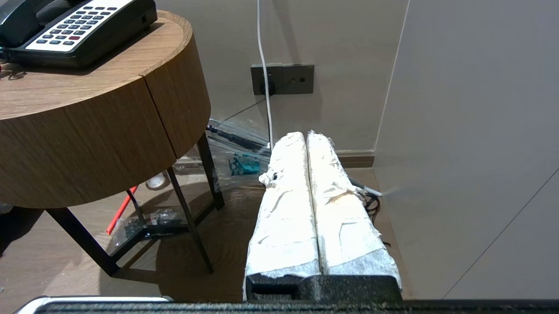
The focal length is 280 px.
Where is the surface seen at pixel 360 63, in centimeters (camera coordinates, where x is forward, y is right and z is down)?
(75.1, 21.8, -25.9)

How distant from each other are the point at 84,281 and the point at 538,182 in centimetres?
99.2

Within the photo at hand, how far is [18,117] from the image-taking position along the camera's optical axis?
0.300m

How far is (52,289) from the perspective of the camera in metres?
0.750

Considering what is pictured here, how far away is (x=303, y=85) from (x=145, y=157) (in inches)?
20.12

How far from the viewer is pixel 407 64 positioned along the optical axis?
26.28 inches

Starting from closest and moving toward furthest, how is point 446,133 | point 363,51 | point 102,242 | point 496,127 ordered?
point 496,127, point 446,133, point 363,51, point 102,242

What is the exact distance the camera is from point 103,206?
0.949 m

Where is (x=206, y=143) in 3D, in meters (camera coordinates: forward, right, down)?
(0.737, -0.192, -0.044)

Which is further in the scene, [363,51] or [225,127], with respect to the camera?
[225,127]

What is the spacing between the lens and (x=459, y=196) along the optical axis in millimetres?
484

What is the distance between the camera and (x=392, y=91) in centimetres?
76.9

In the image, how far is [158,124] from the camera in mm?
405

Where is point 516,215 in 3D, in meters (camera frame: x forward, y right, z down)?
(0.360, 0.308, 0.072)

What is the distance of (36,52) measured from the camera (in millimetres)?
374

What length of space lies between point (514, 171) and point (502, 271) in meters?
0.146

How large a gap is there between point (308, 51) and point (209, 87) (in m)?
0.296

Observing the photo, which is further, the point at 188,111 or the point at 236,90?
the point at 236,90

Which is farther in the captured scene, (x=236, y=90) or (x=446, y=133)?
(x=236, y=90)

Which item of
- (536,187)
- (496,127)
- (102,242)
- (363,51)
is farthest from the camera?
(102,242)

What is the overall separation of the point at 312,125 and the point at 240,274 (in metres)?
0.490

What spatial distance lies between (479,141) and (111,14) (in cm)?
59.4

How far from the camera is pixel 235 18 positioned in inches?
26.44
